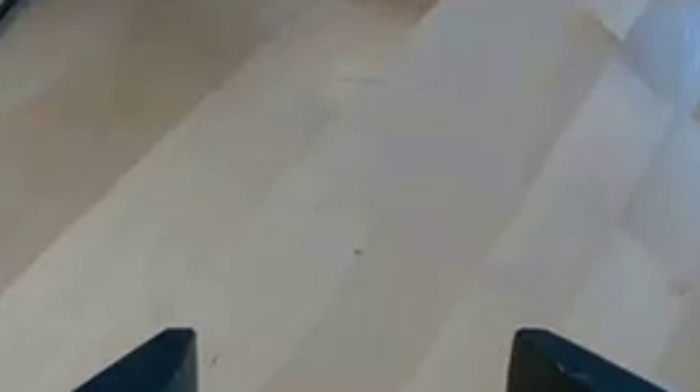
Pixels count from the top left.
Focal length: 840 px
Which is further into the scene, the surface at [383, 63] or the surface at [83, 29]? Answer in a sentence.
Between the surface at [83, 29] and the surface at [383, 63], the one that lies farther from the camera is the surface at [383, 63].
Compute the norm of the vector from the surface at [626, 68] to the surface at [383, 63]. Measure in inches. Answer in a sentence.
The surface at [383, 63] lies at a distance from the surface at [626, 68] of about 6.2 inches.
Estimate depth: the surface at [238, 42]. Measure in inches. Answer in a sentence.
The z-distance from the camera to the surface at [238, 42] is 14.9 inches.
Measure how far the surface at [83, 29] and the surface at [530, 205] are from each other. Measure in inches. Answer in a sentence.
In the real scene, the surface at [83, 29] and the surface at [530, 205] are separated by 8.7 inches, point to point.
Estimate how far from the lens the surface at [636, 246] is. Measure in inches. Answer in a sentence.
The camera depth at the surface at [636, 246] is 16.9 inches.
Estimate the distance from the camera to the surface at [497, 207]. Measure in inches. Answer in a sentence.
The z-distance from the camera to the surface at [497, 207] is 15.8 inches.
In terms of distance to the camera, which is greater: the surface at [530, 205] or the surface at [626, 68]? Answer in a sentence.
Of the surface at [530, 205] and the surface at [626, 68], the more distant from the viewpoint is the surface at [626, 68].
